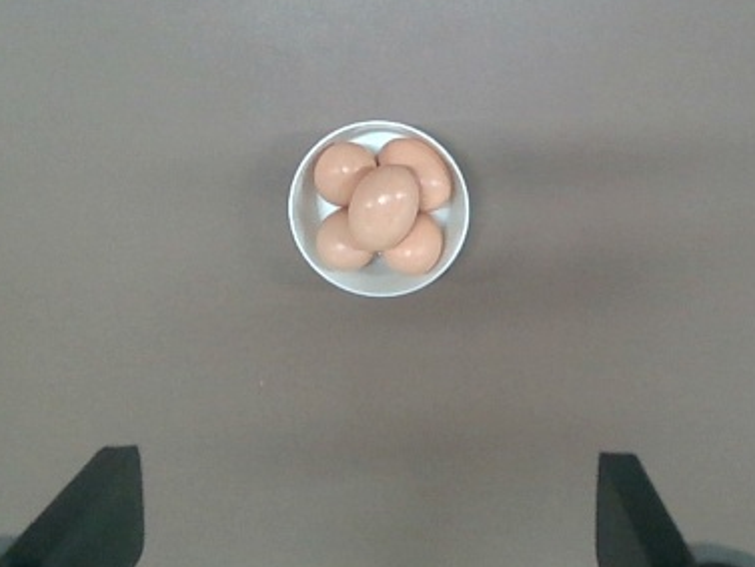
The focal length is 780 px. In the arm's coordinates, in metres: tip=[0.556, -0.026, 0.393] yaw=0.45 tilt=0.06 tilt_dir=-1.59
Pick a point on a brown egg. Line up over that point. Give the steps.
Brown egg: at (407, 151)
Going straight down, the gripper lands at: (420, 190)
Gap right in the image ≈ -0.008 m
Gap up in the image ≈ 0.024 m
Image right, in the arm's axes = (cos(yaw), sin(yaw)) = (cos(0.45), sin(0.45)) = (0.900, 0.435)
Image up, in the arm's axes = (-sin(yaw), cos(yaw)) = (-0.435, 0.900)
Move = gap right · image right + gap up · image up = -0.008 · (0.900, 0.435) + 0.024 · (-0.435, 0.900) = (-0.018, 0.018) m
Goal = tip + move = (0.556, -0.026) + (-0.018, 0.018) = (0.538, -0.008) m
Length of the move = √((-0.018)² + 0.018²) = 0.025 m
Lined up before the move (within 0.02 m)? 0.025 ≥ 0.02, so no
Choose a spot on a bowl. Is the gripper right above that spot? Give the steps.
Bowl: at (309, 207)
Going straight down, the gripper lands at: (420, 190)
Gap right in the image ≈ -0.076 m
Gap up in the image ≈ -0.015 m
Image right, in the arm's axes = (cos(yaw), sin(yaw)) = (cos(0.45), sin(0.45)) = (0.900, 0.435)
Image up, in the arm's axes = (-sin(yaw), cos(yaw)) = (-0.435, 0.900)
Move = gap right · image right + gap up · image up = -0.076 · (0.900, 0.435) + (-0.015) · (-0.435, 0.900) = (-0.062, -0.047) m
Goal = tip + move = (0.556, -0.026) + (-0.062, -0.047) = (0.494, -0.073) m
Length of the move = √((-0.062)² + (-0.047)²) = 0.078 m
Lined up (within 0.02 m)? 0.078 ≥ 0.02, so no
